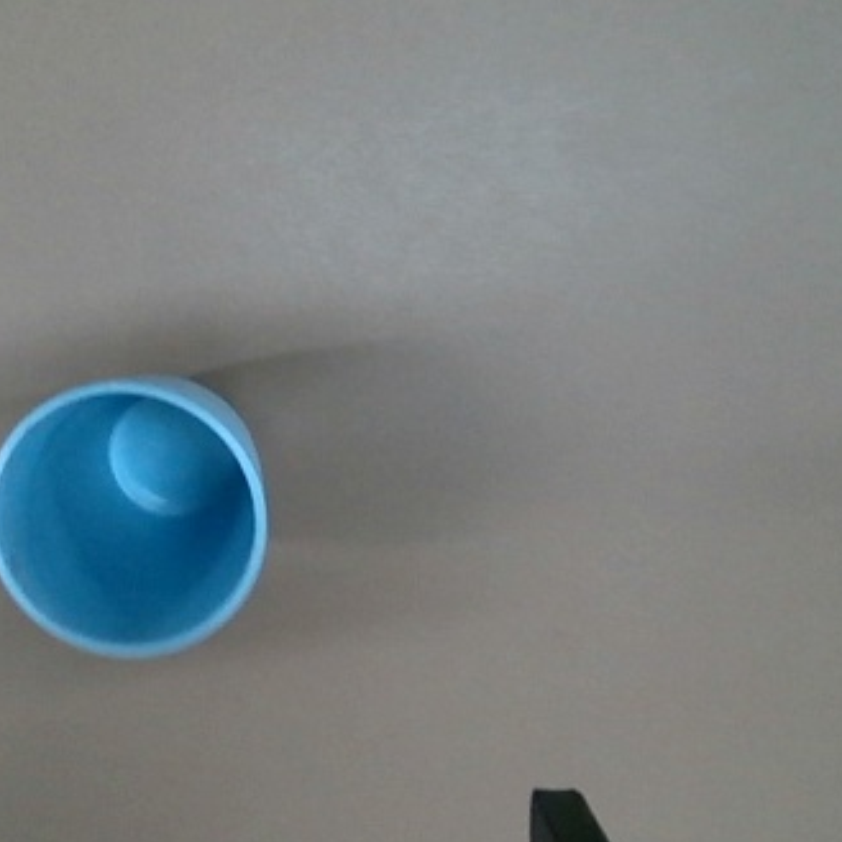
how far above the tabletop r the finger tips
22.0 centimeters
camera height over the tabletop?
37.1 centimeters
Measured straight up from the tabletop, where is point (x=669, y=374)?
0.0 centimeters
